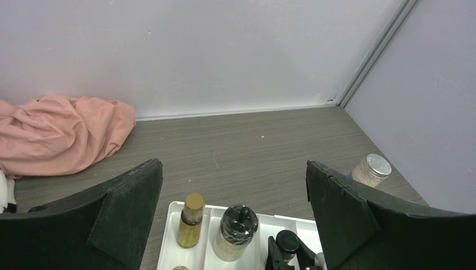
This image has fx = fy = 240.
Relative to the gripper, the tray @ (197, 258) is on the left.
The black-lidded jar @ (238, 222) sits 11.0 in from the gripper's fingertips.
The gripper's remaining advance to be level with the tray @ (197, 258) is 1.3 in.
